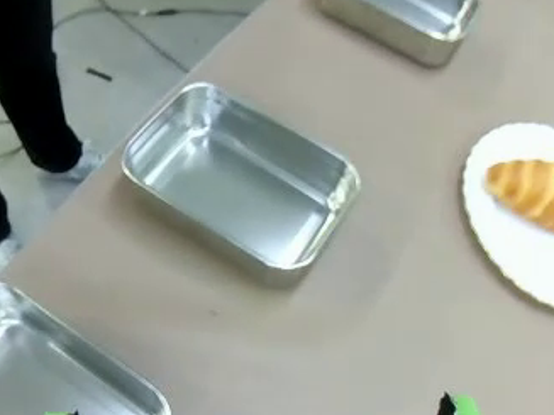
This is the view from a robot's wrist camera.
Query: i need the depth for pixel 295,156
[centimeters] Use a full sentence.
Result: Relative to the camera, pixel 295,156 sits at a depth of 55.7 cm.
Query: Say whether pixel 414,55 is located less than 110 cm from the camera that shot this.
Result: Yes
Query: How far are pixel 414,55 and pixel 248,224 from each other? [centimeters] Use a full sentence.
Result: The Euclidean distance from pixel 414,55 to pixel 248,224 measures 29.9 cm.
Query: Pixel 146,94 vs pixel 248,224: how much deeper into the scene is the first? [centimeters] Use a full sentence.
Result: Measured from the camera, pixel 146,94 sits behind pixel 248,224 by 123.8 cm.
